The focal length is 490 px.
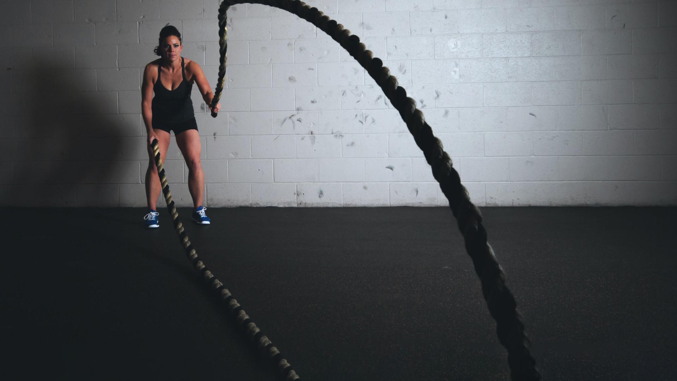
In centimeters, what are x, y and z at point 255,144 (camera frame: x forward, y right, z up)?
(436, -74, 41)

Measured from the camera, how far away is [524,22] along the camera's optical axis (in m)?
4.07

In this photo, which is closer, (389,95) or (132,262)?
(389,95)

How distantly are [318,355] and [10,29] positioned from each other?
482 cm

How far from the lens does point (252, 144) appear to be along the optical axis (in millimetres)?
4359

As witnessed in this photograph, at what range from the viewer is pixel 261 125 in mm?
4340

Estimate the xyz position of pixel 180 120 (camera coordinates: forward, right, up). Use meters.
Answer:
(3.44, -1.11, 0.49)

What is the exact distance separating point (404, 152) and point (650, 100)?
205cm

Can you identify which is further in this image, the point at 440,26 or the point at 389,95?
the point at 440,26

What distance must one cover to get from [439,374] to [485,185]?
323cm

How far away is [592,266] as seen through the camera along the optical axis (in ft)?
7.25

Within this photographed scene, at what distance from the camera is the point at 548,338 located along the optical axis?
1.38m

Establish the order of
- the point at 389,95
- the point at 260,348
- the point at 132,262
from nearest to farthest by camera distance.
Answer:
the point at 389,95
the point at 260,348
the point at 132,262

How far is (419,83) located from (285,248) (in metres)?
2.18

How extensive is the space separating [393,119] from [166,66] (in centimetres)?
188

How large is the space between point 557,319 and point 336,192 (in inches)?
114

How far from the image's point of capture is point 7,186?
181 inches

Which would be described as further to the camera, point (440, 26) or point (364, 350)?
point (440, 26)

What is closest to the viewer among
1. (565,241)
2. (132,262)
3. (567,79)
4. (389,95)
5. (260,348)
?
(389,95)

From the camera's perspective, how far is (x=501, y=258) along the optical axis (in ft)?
7.89

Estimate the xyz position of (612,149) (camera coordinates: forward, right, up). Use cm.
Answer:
(409, 229, 34)

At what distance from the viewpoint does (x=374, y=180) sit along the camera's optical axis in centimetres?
427

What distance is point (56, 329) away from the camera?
1.50 m
